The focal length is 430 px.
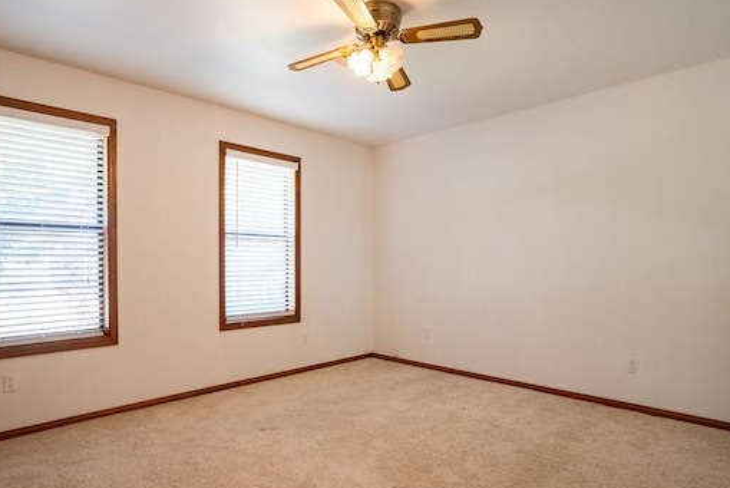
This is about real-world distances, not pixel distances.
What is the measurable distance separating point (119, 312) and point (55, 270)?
21.3 inches

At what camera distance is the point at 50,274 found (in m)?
2.91

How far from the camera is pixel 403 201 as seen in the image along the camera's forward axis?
16.9 ft

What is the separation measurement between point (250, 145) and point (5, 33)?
6.51ft

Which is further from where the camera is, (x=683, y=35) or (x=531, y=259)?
(x=531, y=259)

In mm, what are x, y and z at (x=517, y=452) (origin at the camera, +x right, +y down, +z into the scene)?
(925, 1287, 2658)

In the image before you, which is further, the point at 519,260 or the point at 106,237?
the point at 519,260

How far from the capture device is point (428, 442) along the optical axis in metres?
2.76

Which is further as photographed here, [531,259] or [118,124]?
[531,259]

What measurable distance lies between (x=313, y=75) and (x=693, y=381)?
3616 millimetres

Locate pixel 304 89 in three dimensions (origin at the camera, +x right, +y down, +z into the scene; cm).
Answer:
(-51, -126, 355)

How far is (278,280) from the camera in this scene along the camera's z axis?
444 cm

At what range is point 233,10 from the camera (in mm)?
2418

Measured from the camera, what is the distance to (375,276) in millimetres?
5394

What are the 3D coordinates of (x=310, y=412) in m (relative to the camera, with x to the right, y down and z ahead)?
(-0.43, 1.32, 3.27)

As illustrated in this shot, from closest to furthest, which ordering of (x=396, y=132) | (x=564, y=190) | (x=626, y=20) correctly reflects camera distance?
(x=626, y=20) < (x=564, y=190) < (x=396, y=132)

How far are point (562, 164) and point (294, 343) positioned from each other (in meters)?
3.10

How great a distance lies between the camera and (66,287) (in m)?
2.98

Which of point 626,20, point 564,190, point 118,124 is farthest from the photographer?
point 564,190

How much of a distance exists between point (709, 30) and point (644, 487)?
271cm

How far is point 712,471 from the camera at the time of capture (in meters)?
2.53

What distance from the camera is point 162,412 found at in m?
3.16

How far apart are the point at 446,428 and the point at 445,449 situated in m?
0.37
